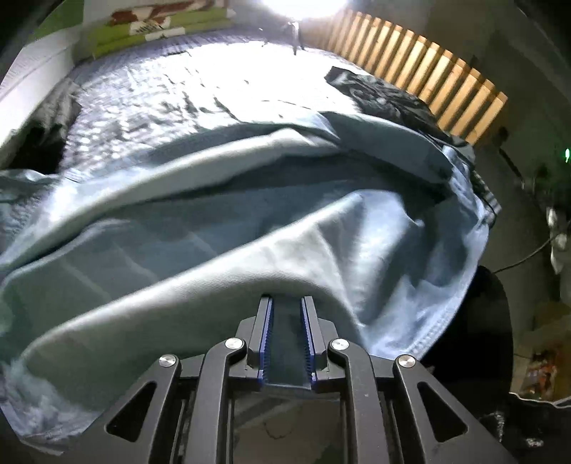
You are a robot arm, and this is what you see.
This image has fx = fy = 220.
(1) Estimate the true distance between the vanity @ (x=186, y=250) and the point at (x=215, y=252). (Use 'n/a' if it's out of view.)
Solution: n/a
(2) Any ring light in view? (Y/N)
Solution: N.
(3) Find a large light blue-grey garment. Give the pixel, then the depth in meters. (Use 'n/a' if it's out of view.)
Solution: (x=221, y=228), 0.176 m
